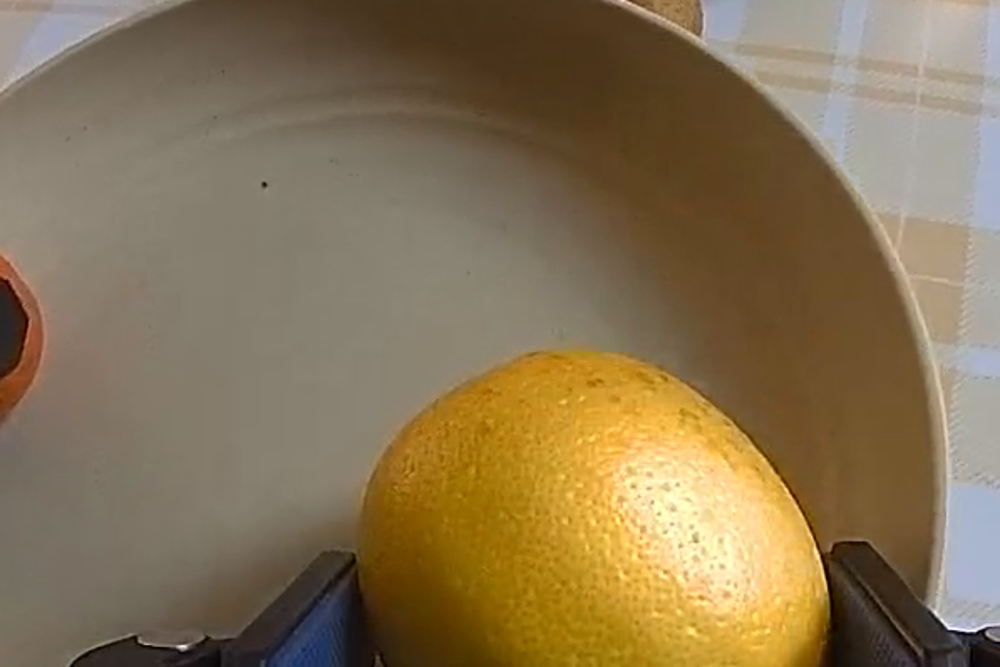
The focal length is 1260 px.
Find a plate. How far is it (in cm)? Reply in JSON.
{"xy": [295, 203], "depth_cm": 20.5}
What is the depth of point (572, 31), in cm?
18.3
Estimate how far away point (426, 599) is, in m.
0.12
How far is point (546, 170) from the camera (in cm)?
18.8
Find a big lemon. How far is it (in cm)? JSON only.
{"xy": [583, 567], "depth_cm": 11.5}
